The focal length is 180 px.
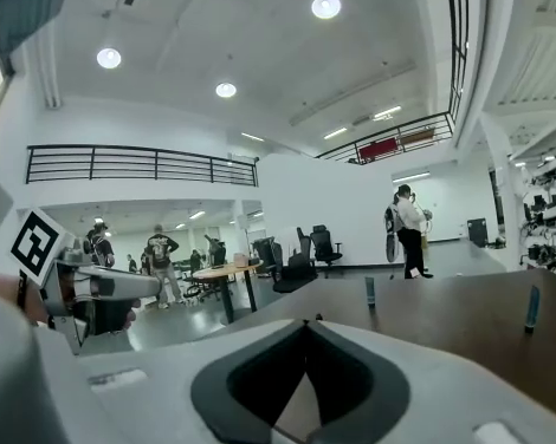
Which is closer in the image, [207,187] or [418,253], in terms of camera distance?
[418,253]

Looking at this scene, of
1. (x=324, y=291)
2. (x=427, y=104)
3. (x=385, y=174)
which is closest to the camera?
(x=324, y=291)

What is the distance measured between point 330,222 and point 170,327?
373.6 centimetres

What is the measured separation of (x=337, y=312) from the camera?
55.6cm

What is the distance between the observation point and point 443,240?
4024mm

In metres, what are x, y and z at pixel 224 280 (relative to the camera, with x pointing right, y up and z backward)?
(-0.717, -0.753, -2.266)

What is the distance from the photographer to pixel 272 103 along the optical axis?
5997 millimetres

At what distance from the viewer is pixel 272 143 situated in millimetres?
7381

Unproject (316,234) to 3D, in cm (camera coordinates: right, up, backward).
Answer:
(86.4, -28.0, -396.2)

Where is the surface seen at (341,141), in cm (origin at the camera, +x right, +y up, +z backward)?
(299.8, 405.8, -808.1)

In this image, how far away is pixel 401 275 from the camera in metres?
2.518

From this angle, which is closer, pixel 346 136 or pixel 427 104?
pixel 427 104

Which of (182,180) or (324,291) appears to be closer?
(324,291)

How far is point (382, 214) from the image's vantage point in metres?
3.290

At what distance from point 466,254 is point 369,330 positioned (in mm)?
4381

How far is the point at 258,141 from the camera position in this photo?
758.1cm

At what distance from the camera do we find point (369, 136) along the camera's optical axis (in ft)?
15.399

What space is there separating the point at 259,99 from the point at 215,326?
6.700m

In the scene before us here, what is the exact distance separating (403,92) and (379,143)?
323.5 cm

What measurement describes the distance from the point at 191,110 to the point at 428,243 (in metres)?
8.384

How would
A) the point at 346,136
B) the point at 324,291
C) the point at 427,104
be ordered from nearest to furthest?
the point at 324,291 < the point at 427,104 < the point at 346,136

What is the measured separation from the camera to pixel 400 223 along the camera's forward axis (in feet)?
6.748

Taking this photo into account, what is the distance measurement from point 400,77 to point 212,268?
7.805 m
